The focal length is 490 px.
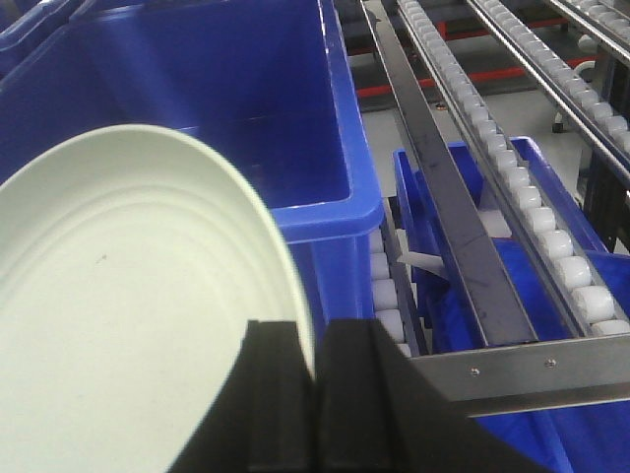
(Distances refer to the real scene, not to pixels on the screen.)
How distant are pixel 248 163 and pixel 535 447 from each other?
0.494 meters

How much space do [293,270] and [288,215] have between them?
0.150 meters

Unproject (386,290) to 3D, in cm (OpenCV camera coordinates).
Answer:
(6.6, 6.4, 44.9)

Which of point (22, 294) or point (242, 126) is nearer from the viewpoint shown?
point (22, 294)

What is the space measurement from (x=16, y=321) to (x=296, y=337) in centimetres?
13.8

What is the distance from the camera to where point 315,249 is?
0.948 ft

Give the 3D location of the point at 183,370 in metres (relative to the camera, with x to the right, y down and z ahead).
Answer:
(-0.043, 0.049, 0.161)

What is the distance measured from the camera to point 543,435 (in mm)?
559

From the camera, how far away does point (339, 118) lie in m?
0.353

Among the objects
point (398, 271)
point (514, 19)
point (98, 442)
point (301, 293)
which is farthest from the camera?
point (514, 19)

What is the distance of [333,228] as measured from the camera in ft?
0.891

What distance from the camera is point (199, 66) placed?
67.2 cm

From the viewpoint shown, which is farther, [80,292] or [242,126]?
[242,126]

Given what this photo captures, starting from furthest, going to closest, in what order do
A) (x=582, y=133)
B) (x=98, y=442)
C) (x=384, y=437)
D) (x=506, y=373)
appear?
1. (x=582, y=133)
2. (x=506, y=373)
3. (x=98, y=442)
4. (x=384, y=437)

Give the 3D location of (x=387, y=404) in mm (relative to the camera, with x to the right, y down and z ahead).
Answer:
(12, 32, 84)

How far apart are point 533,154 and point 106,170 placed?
1.217 metres

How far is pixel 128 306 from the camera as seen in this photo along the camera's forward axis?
171 millimetres

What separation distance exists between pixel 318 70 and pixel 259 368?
0.630 metres

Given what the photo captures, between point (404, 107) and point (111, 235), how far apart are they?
536 millimetres

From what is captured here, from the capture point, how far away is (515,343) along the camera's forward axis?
1.190ft

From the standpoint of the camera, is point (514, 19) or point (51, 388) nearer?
point (51, 388)

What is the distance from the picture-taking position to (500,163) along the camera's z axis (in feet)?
1.889

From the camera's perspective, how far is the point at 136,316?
17.0 cm
